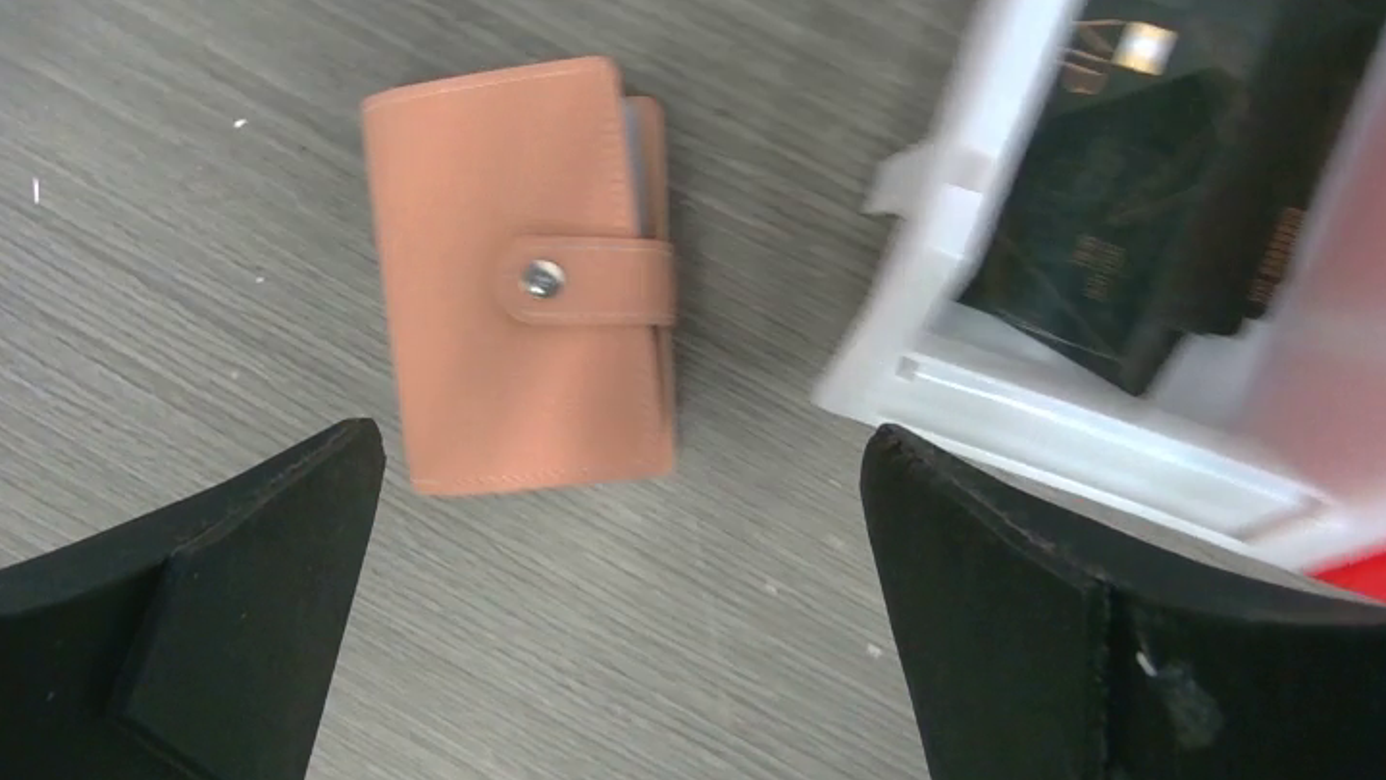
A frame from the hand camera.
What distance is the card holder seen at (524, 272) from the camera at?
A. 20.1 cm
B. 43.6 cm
A
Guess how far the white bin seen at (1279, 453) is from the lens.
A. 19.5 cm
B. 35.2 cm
A
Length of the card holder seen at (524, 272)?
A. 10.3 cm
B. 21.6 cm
A
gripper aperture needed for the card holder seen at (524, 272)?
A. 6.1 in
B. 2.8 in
B
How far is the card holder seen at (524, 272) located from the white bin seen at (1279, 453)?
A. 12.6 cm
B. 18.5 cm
B
